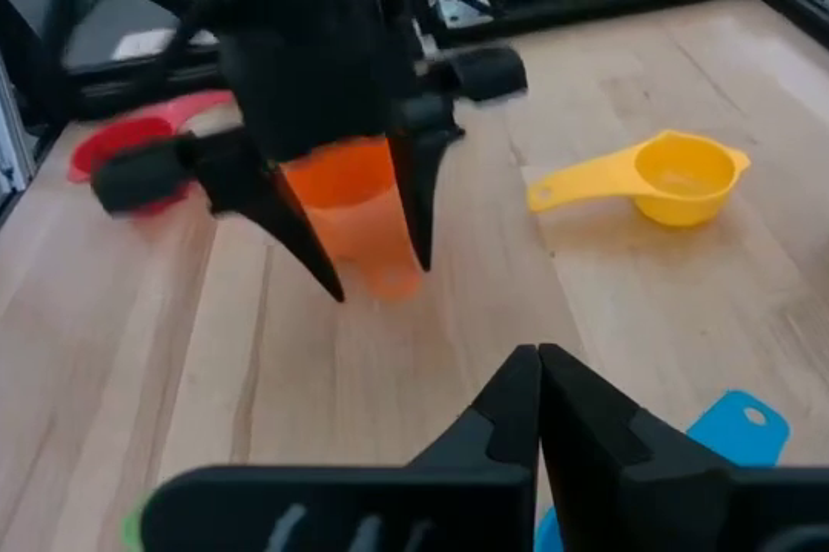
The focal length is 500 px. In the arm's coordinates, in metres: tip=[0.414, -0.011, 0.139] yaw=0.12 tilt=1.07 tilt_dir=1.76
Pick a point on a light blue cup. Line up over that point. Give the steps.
Light blue cup: at (740, 428)
Spot straight below the gripper: (550, 532)
Error right in the picture ≈ 0.083 m
Error up in the picture ≈ 0.031 m
Picture right, in the arm's axes = (cos(yaw), sin(yaw)) = (cos(0.12), sin(0.12)) = (0.993, 0.120)
Picture up, in the arm's axes = (-sin(yaw), cos(yaw)) = (-0.120, 0.993)
Move = error right × picture right + error up × picture up = 0.083 × (0.993, 0.120) + 0.031 × (-0.120, 0.993) = (0.079, 0.041) m
Goal = tip + move = (0.414, -0.011) + (0.079, 0.041) = (0.493, 0.030) m
Distance to move = √(0.079² + 0.041²) = 0.089 m
Lined up before the move (within 0.02 m)? 0.089 ≥ 0.02, so no
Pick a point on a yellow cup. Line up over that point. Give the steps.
Yellow cup: at (676, 174)
Spot straight below the gripper: (550, 532)
Error right in the picture ≈ 0.103 m
Error up in the picture ≈ 0.221 m
Picture right, in the arm's axes = (cos(yaw), sin(yaw)) = (cos(0.12), sin(0.12)) = (0.993, 0.120)
Picture up, in the arm's axes = (-sin(yaw), cos(yaw)) = (-0.120, 0.993)
Move = error right × picture right + error up × picture up = 0.103 × (0.993, 0.120) + 0.221 × (-0.120, 0.993) = (0.076, 0.232) m
Goal = tip + move = (0.414, -0.011) + (0.076, 0.232) = (0.490, 0.221) m
Distance to move = √(0.076² + 0.232²) = 0.244 m
Lined up before the move (within 0.02 m)? 0.244 ≥ 0.02, so no
